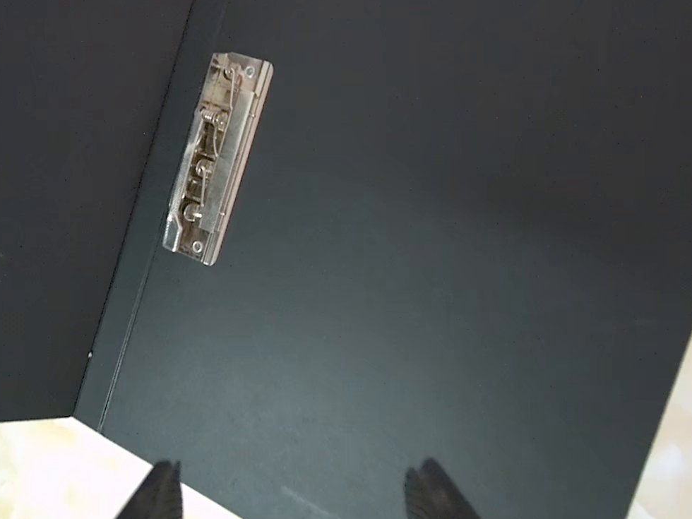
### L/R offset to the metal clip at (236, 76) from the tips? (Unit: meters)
left: 0.024

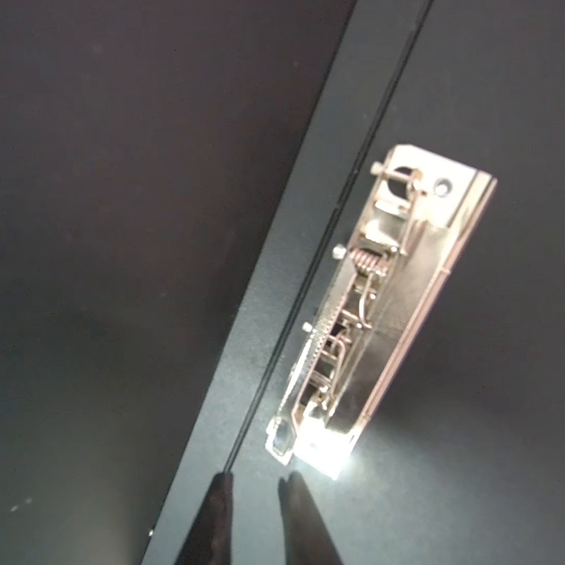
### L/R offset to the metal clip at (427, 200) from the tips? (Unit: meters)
right: 0.051

